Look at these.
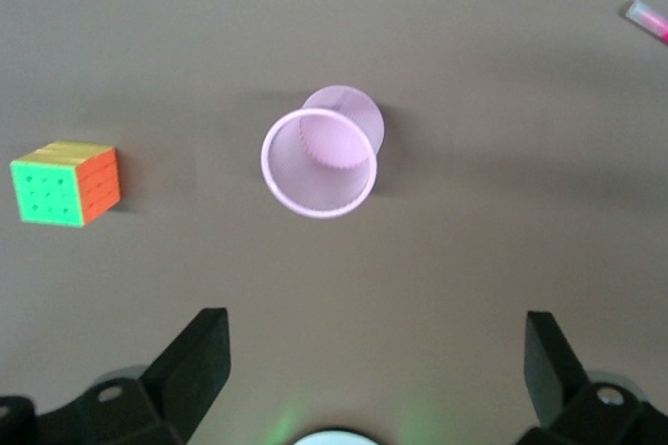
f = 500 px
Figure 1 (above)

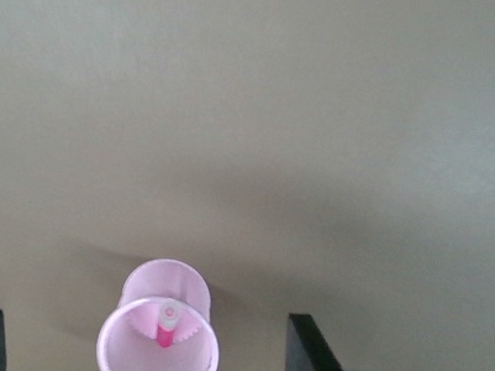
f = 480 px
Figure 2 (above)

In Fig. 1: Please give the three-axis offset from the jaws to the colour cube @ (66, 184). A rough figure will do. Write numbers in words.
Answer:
Left by thirty centimetres, up by one centimetre and forward by twenty-nine centimetres
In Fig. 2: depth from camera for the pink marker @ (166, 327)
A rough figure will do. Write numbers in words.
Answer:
Forty-four centimetres
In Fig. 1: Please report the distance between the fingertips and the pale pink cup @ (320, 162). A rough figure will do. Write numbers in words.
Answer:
Thirty-three centimetres
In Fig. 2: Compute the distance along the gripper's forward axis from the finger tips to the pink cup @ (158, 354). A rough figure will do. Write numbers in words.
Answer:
Twenty-six centimetres
